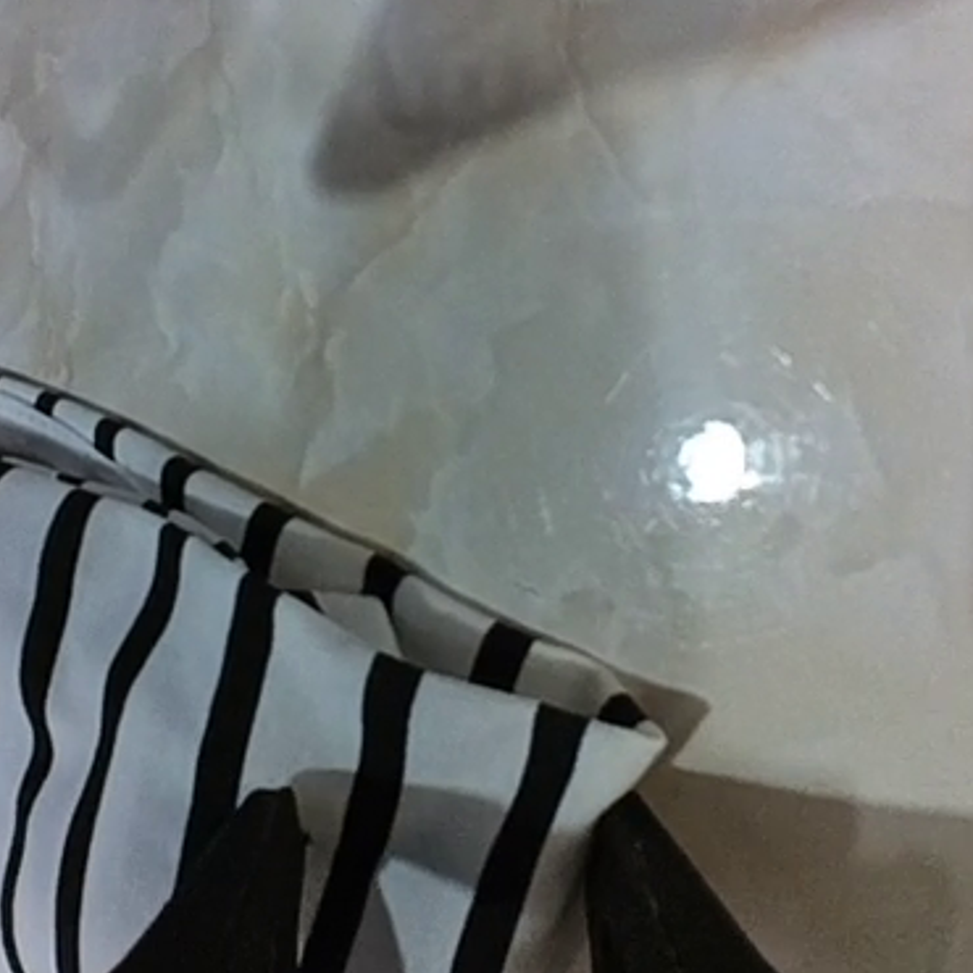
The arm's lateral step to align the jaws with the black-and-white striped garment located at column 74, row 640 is 5.3 centimetres to the left.
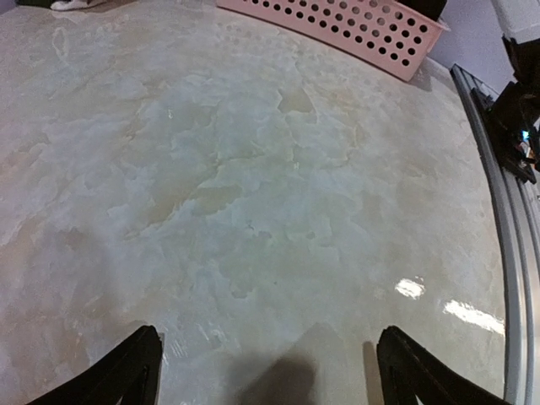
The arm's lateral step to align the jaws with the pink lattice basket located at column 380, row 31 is 12.1 centimetres to the right.
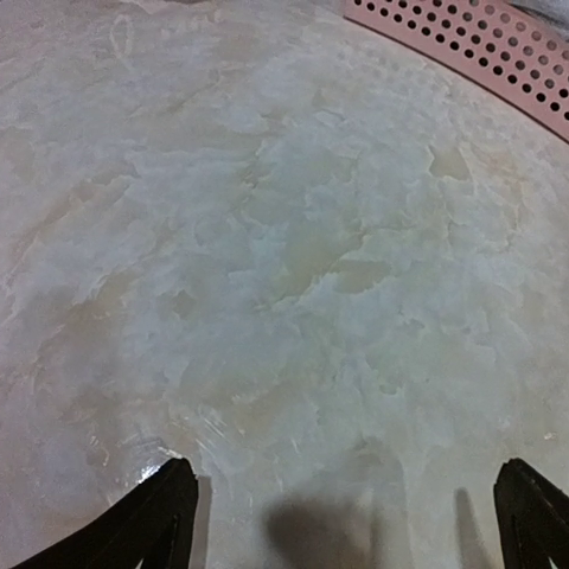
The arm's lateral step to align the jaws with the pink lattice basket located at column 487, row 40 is 12.0 centimetres to the right.
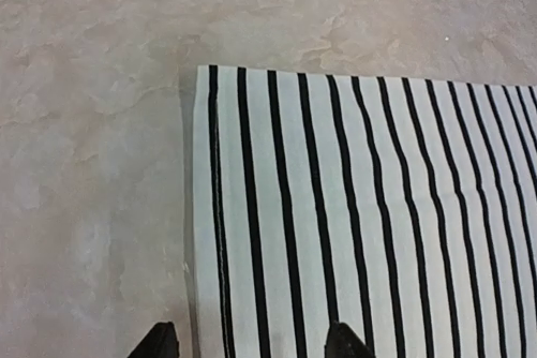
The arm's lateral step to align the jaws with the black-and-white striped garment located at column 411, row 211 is 9.3 centimetres to the right.
